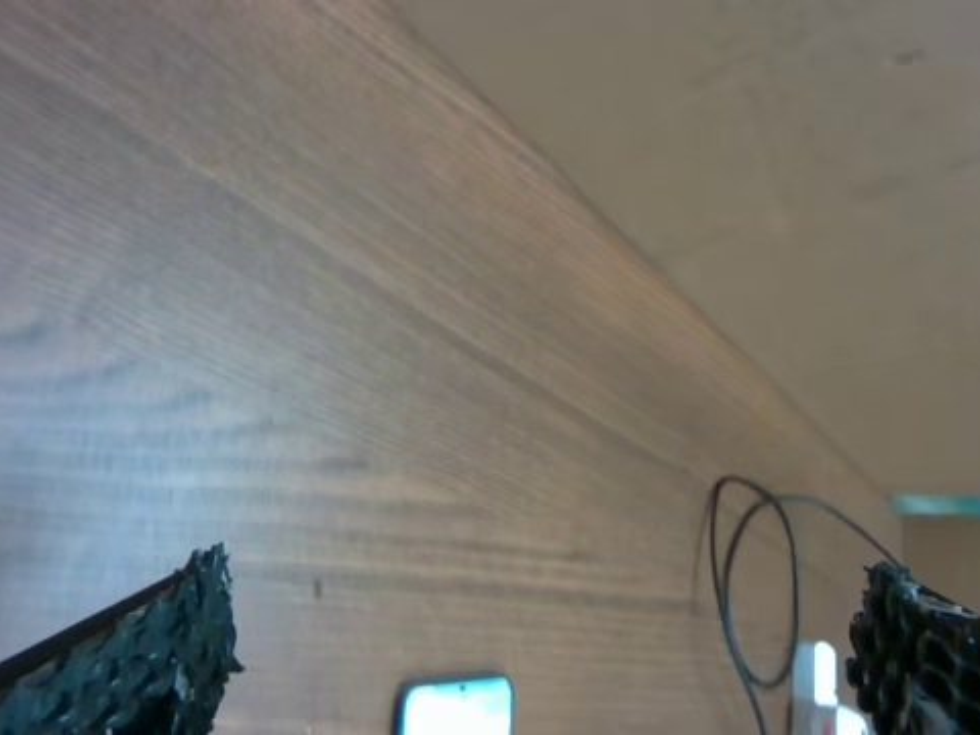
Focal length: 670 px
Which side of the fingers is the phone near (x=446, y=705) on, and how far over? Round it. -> 6 cm to the left.
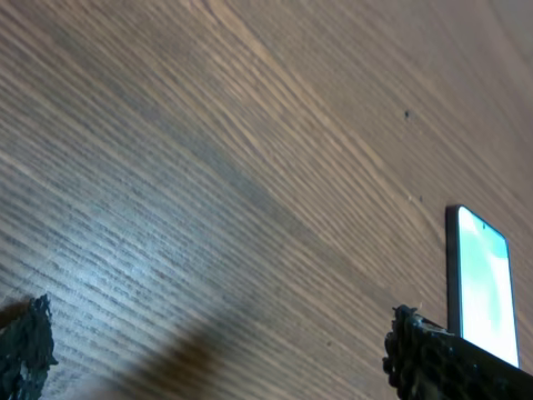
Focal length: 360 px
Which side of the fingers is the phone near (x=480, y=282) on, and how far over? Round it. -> 17 cm to the right.
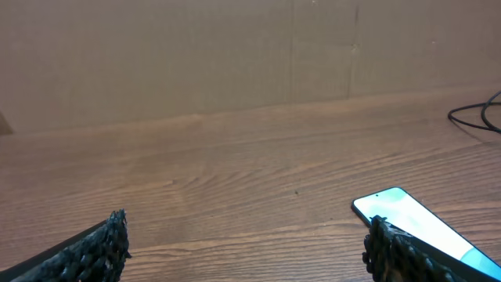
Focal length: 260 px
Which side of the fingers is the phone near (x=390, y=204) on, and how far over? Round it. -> 17 cm to the right.
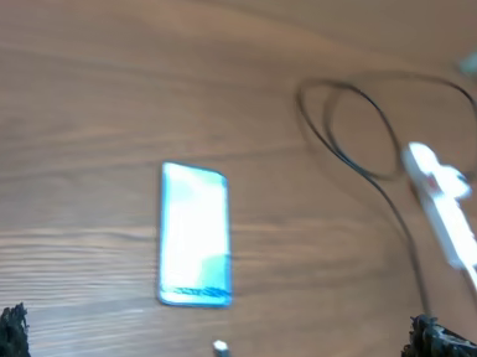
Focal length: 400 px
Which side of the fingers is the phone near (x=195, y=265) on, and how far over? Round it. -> 3 cm to the left.
